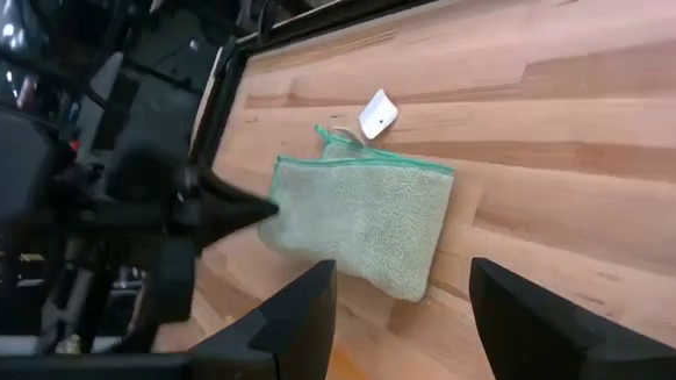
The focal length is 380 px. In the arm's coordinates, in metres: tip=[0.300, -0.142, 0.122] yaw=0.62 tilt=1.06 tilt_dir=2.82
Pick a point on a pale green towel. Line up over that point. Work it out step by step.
Pale green towel: pixel (360, 198)
Going straight down, the gripper lands at: (578, 319)
Gap right in the image: about -0.116 m
Gap up in the image: about 0.095 m
Image right, in the arm's axes = (cos(yaw), sin(yaw)) = (cos(0.62), sin(0.62)) = (0.814, 0.581)
Image up, in the arm's axes = (-sin(yaw), cos(yaw)) = (-0.581, 0.814)
Move = gap right * image right + gap up * image up = -0.116 * (0.814, 0.581) + 0.095 * (-0.581, 0.814) = (-0.150, 0.010) m
Target = tip + move = (0.300, -0.142) + (-0.150, 0.010) = (0.150, -0.132) m
Length of the move = sqrt((-0.150)^2 + 0.010^2) = 0.150 m
Lined up to begin with (within 0.02 m)? 0.150 >= 0.02, so no
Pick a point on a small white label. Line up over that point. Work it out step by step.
Small white label: pixel (379, 115)
Going straight down, the gripper lands at: (578, 319)
Gap right in the image: about -0.128 m
Gap up in the image: about 0.194 m
Image right, in the arm's axes = (cos(yaw), sin(yaw)) = (cos(0.62), sin(0.62)) = (0.814, 0.581)
Image up, in the arm's axes = (-sin(yaw), cos(yaw)) = (-0.581, 0.814)
Move = gap right * image right + gap up * image up = -0.128 * (0.814, 0.581) + 0.194 * (-0.581, 0.814) = (-0.217, 0.084) m
Target = tip + move = (0.300, -0.142) + (-0.217, 0.084) = (0.083, -0.058) m
Length of the move = sqrt((-0.217)^2 + 0.084^2) = 0.233 m
Lined up to begin with (within 0.02 m)? 0.233 >= 0.02, so no
